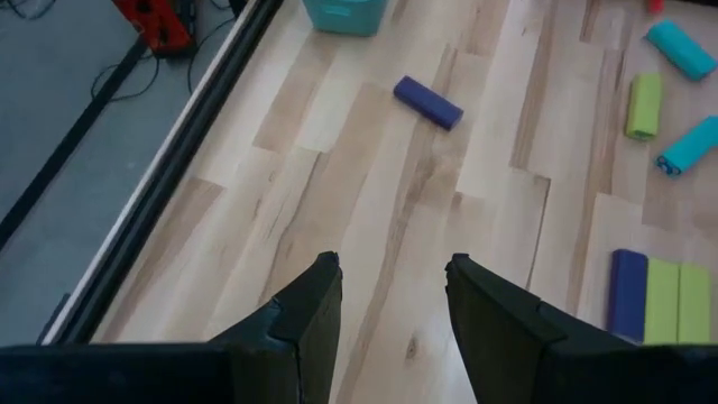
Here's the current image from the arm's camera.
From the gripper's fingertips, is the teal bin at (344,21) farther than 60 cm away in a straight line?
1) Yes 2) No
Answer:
2) No
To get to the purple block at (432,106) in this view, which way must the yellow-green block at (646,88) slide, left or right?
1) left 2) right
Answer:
1) left
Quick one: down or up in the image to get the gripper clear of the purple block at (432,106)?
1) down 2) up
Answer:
1) down
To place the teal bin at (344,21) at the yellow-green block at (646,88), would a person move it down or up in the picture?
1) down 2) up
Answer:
1) down
